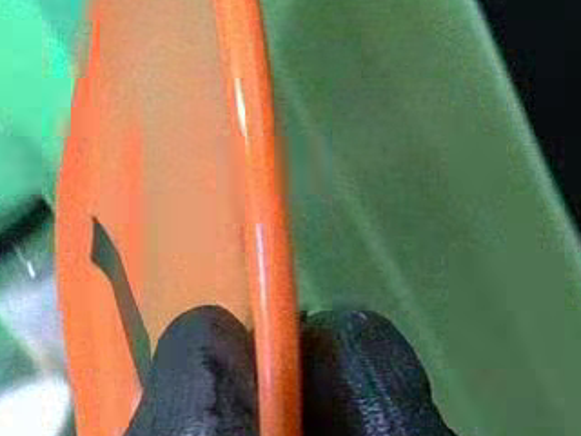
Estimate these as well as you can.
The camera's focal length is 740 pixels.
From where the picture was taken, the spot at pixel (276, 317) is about 7.0 centimetres away.
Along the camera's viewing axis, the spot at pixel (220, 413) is 6.5 centimetres out.
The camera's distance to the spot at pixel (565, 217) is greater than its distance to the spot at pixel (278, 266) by 12.3 centimetres.
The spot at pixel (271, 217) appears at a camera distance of 7.1 centimetres.
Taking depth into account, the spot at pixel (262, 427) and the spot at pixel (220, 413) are 0.5 centimetres apart.
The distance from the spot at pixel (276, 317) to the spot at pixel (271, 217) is 1.0 centimetres.
